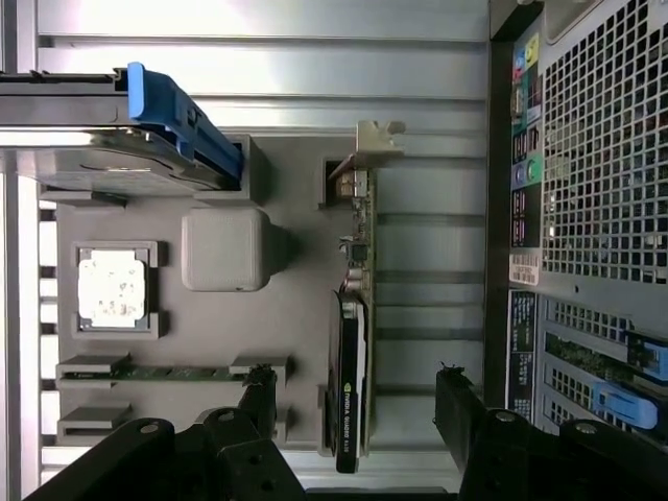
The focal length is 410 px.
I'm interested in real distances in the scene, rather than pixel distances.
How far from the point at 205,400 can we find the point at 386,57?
0.882ft

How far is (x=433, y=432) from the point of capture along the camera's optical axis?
0.290 meters

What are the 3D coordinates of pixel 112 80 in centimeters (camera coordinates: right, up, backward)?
(-7.0, 5.6, -12.9)

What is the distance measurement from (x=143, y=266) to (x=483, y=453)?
0.241 m

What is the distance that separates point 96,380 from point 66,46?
231 mm

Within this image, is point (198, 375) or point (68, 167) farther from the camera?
point (198, 375)

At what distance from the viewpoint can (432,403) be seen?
29.0 cm

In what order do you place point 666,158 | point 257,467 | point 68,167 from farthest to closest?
point 68,167 > point 666,158 > point 257,467

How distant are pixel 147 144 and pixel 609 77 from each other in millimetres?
190

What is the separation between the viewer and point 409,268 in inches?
11.32

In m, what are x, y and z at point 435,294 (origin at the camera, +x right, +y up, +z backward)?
(0.072, -0.027, -0.288)

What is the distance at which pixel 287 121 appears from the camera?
0.286 meters

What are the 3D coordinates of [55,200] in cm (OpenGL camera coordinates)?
(-16.8, 3.3, -24.7)

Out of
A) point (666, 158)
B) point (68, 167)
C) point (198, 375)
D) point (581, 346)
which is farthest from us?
point (198, 375)

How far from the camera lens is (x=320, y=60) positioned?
28.3 centimetres

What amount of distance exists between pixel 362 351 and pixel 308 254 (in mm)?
97

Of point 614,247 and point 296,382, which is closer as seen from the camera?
point 614,247

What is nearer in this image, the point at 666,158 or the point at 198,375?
the point at 666,158

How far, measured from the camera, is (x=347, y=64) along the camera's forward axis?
0.929 ft

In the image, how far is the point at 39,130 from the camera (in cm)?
13.1

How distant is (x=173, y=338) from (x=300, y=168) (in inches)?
5.75

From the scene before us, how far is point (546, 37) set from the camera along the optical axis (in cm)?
22.4

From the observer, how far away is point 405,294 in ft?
0.946
